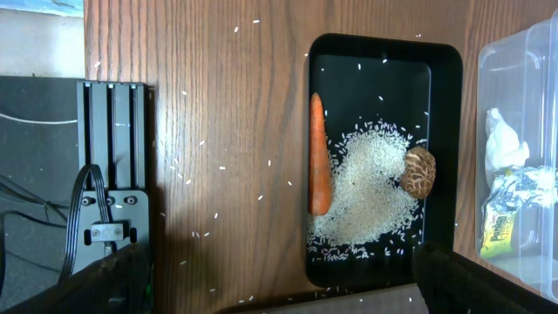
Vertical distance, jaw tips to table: 0.23 m
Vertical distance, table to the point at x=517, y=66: 0.05 m
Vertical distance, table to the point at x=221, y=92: 0.00 m
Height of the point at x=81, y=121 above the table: 0.02 m
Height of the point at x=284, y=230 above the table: 0.00 m
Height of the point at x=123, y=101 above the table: 0.02 m
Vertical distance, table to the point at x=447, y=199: 0.03 m
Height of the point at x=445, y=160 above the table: 0.02 m
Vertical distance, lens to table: 0.32 m
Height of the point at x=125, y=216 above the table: 0.03 m
